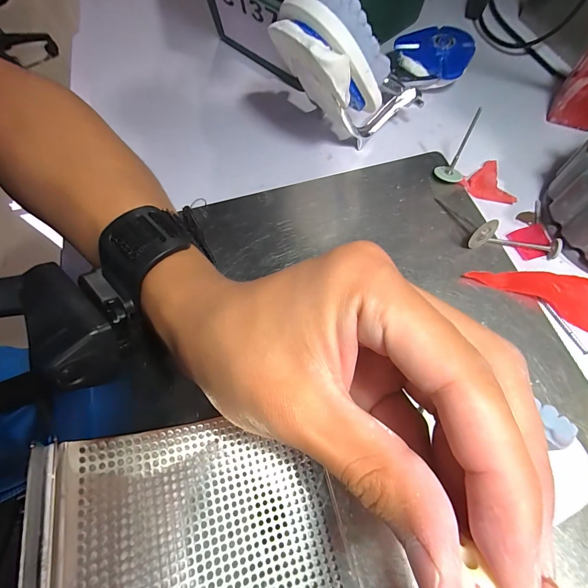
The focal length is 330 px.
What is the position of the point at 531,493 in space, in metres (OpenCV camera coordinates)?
(0.054, 0.045, 0.074)

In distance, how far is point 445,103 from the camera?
10.64 inches

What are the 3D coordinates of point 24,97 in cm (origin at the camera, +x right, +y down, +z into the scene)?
(-16.5, -12.1, 20.0)

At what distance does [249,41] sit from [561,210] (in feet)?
0.95

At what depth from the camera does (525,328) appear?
19.1 centimetres

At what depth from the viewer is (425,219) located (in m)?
0.23

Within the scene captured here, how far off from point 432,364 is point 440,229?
162 mm

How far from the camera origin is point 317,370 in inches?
4.23

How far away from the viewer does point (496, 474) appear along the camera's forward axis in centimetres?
7.6

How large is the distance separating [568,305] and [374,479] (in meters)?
0.18

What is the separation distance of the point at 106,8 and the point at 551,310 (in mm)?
1271

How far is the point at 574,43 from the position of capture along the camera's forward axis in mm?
289

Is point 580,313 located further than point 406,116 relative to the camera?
No

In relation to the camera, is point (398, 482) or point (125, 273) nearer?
point (398, 482)

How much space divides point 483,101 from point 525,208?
0.11 metres

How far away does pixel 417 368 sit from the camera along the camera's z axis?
0.09 m

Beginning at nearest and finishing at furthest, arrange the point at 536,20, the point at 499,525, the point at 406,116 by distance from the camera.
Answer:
the point at 499,525 → the point at 406,116 → the point at 536,20

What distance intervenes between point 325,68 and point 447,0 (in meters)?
0.31

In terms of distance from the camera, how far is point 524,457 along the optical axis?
0.253 ft

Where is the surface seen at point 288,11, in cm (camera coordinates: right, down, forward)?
(-0.3, -15.6, 18.1)

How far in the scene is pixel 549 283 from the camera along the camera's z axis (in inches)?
7.87

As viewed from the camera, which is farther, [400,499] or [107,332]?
[107,332]

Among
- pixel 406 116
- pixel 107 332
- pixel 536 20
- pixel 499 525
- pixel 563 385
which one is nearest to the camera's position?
pixel 499 525
